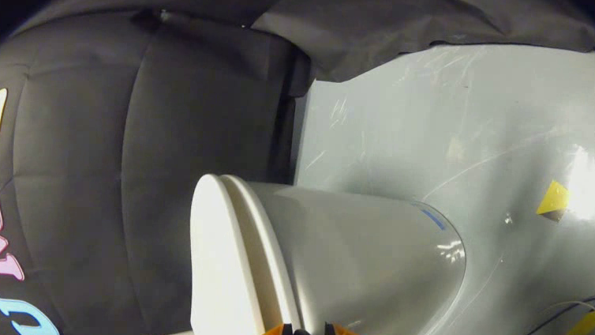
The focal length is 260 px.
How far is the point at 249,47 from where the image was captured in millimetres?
683

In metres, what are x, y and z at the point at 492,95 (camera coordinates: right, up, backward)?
(0.366, 0.192, -0.384)

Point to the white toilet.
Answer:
(367,261)

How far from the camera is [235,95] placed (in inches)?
27.70

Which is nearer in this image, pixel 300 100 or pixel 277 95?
pixel 277 95

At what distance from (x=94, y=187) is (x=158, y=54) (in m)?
0.422

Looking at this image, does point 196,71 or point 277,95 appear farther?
point 277,95

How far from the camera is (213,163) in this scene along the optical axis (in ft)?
2.377

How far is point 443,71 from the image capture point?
479 mm

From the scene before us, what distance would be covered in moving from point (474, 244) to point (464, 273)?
0.067 meters

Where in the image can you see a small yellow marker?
[552, 199]

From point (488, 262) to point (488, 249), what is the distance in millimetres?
29

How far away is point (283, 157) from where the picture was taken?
939 mm

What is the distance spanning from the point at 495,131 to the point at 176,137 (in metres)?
0.729

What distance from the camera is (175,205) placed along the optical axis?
688mm

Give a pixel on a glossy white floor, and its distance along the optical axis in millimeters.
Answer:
[469, 126], 423 millimeters

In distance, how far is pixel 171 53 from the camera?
0.558m

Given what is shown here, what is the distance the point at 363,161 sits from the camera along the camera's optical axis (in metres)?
0.648

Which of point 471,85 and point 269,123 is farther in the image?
point 269,123

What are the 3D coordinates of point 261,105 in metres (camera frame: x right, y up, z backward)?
(-0.107, 0.217, -0.757)
